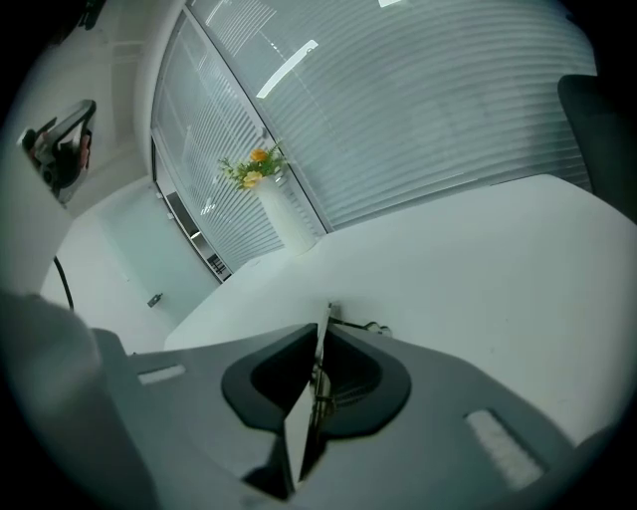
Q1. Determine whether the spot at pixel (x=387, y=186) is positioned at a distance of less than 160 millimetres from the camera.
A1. no

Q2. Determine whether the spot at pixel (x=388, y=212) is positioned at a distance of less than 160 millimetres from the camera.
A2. no

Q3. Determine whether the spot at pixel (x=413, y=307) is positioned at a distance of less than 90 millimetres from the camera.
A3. no

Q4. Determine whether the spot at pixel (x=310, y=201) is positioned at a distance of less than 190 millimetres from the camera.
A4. no

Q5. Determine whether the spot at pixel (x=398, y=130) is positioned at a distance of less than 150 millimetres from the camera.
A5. no

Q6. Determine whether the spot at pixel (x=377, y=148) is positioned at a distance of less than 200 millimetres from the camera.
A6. no

